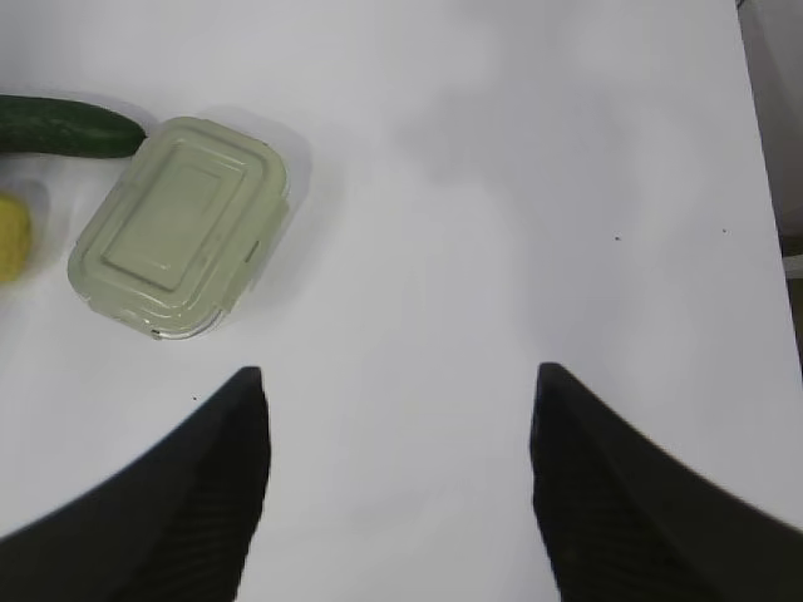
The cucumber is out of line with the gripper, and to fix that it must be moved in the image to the right.
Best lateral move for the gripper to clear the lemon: right.
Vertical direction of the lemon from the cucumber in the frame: down
